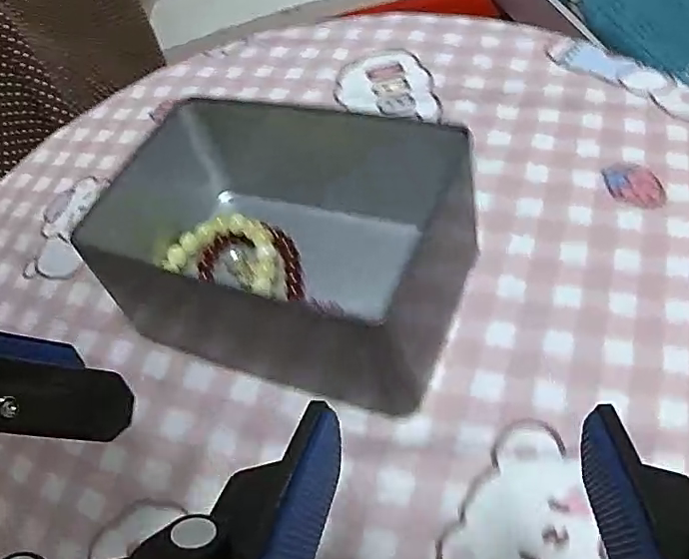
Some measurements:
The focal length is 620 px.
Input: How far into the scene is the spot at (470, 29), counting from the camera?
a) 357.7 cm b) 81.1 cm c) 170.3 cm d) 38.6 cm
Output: d
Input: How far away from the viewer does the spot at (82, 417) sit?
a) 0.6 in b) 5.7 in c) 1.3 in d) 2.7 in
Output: b
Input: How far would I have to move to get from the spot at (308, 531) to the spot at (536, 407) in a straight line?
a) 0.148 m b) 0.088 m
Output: a
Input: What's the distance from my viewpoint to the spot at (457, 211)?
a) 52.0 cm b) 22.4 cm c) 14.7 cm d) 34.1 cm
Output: b
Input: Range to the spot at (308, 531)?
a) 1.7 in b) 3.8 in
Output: b
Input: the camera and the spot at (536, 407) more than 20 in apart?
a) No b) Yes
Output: a
